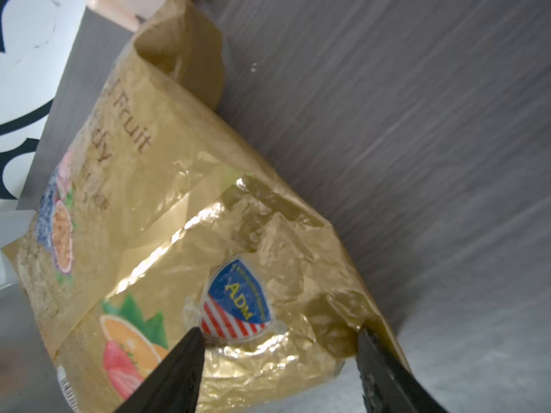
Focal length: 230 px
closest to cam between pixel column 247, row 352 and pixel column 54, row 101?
Pixel column 247, row 352
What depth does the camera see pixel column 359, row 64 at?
11.1 cm
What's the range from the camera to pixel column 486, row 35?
8.9 cm
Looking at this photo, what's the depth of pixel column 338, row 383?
12.3 cm
